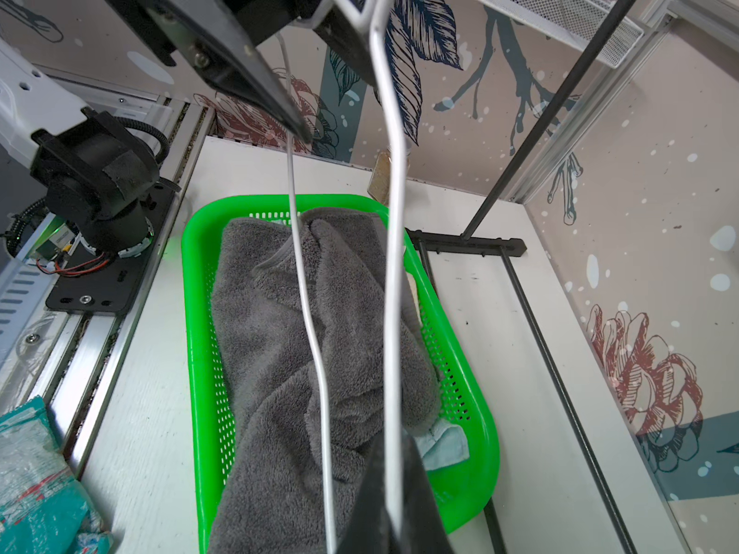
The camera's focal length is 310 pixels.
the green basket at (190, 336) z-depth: 0.290 m
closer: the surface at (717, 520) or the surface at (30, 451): The surface at (30, 451)
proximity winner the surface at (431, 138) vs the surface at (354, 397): The surface at (354, 397)
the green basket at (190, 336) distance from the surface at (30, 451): 0.143 m
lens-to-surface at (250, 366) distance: 0.306 m
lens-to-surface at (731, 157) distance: 0.416 m
